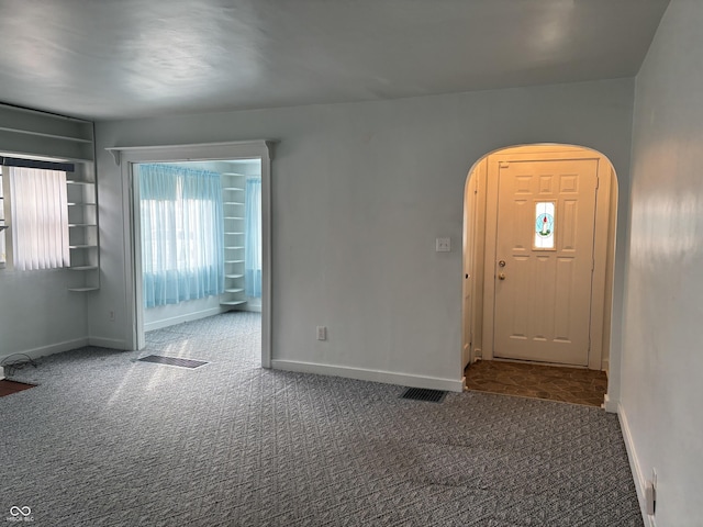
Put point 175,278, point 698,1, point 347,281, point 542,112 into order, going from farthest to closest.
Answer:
1. point 175,278
2. point 347,281
3. point 542,112
4. point 698,1

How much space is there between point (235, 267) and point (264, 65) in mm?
5246

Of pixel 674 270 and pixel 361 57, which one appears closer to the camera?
pixel 674 270

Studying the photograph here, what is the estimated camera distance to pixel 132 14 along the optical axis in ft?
8.45

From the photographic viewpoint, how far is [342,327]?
187 inches

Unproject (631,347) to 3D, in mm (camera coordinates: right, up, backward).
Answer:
(1716, -516, -3270)

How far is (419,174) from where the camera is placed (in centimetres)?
436

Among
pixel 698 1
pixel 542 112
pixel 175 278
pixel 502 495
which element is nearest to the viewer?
pixel 698 1

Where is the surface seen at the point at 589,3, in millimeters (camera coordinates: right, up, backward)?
(1089, 1189, -2438)

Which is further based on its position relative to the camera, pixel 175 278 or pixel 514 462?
pixel 175 278

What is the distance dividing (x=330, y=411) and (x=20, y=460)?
6.40 feet

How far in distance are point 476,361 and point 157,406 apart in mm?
3071

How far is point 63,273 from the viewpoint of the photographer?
18.3 ft

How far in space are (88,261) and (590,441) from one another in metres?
5.12

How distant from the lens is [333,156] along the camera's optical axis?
15.2 ft

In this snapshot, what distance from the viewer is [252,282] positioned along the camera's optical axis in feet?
26.7

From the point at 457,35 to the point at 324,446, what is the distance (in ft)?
8.27

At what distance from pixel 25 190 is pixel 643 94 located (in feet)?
17.0

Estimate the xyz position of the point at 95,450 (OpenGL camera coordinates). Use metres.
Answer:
(-1.56, -1.14, -3.24)

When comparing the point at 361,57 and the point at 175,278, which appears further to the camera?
the point at 175,278

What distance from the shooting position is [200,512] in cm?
258

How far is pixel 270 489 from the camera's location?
2.81m

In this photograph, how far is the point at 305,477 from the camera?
2941 mm
